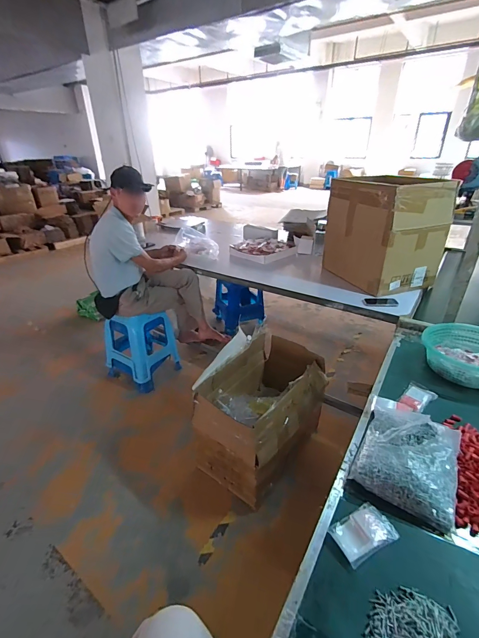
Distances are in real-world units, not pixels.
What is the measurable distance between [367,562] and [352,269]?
138.6 centimetres

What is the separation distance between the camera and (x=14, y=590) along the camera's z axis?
117.8 centimetres

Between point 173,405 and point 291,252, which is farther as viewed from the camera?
point 291,252

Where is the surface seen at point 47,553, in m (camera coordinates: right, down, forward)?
(-0.781, 0.952, 1.263)

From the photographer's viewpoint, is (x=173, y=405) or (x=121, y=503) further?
(x=173, y=405)

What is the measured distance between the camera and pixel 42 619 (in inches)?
43.37

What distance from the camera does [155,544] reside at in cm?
126.2

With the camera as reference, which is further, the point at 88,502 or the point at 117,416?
the point at 117,416

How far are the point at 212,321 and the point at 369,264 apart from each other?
67.79 inches

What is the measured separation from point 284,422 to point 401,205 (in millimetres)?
1071

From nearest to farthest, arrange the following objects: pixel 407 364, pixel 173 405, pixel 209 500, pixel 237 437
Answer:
pixel 407 364
pixel 237 437
pixel 209 500
pixel 173 405

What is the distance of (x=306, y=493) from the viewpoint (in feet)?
4.857

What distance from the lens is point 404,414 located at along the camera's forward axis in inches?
31.66

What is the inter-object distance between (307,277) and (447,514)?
1.788 meters

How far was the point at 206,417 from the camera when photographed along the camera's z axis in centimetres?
135.0

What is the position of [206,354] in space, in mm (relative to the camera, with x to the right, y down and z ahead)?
(-241, 254, 2250)

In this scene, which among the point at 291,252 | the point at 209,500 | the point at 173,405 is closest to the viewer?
the point at 209,500

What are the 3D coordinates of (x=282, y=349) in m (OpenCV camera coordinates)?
(0.235, 0.166, 1.701)

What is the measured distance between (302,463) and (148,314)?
47.22 inches

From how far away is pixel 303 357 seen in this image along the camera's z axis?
1607mm

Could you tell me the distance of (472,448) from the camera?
0.737 meters

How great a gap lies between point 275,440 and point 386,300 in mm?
850

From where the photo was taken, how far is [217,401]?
1544 mm
